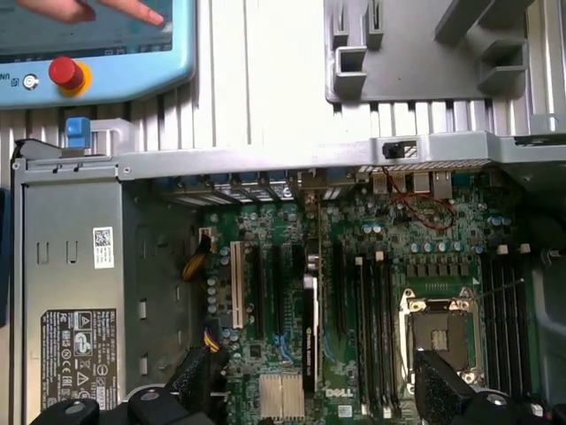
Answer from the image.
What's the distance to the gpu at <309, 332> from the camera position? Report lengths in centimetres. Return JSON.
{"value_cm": 27.9}

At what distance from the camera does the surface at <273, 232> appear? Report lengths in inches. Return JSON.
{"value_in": 14.1}

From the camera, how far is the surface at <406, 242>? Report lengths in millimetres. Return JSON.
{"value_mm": 348}

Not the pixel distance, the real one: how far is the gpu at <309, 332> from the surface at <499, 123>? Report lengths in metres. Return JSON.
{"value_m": 0.296}

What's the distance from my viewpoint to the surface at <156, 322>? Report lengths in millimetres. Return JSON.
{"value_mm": 259}

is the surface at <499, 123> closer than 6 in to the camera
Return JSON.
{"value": false}

